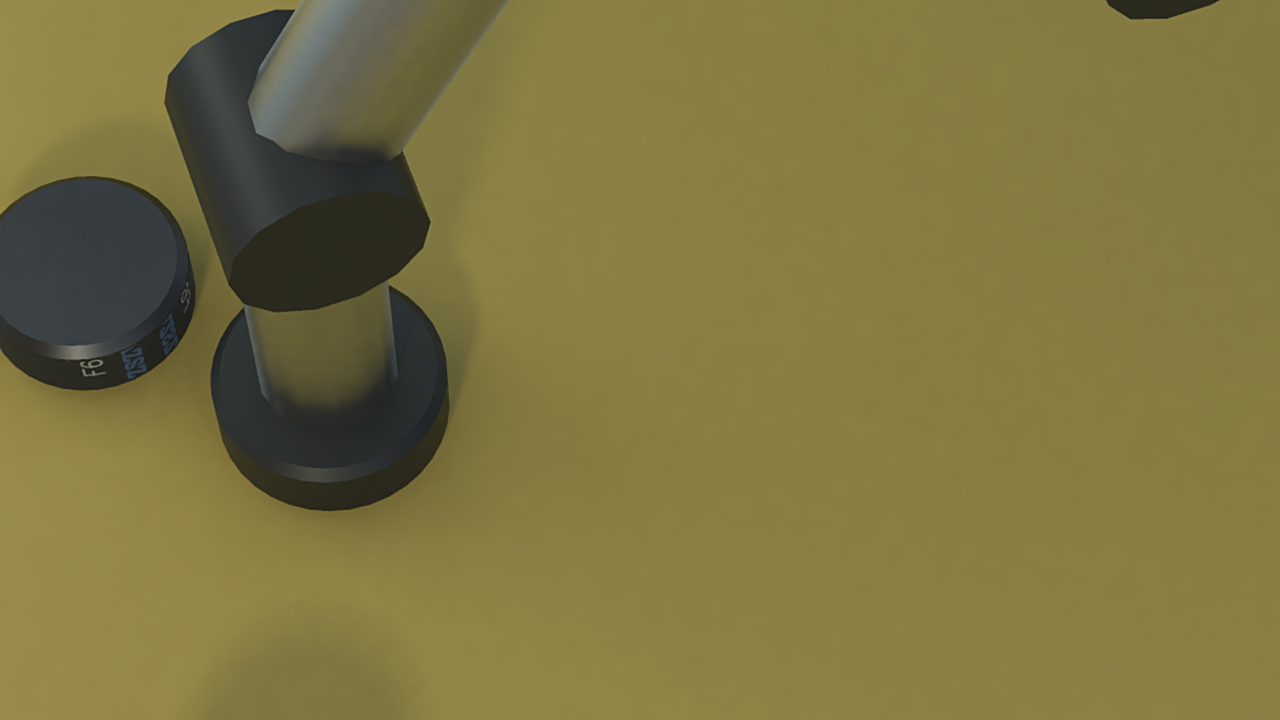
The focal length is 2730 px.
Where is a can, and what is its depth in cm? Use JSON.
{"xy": [92, 283], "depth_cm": 109.2}
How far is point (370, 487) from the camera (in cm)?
107.2
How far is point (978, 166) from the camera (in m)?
1.171
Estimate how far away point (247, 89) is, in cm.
91.2
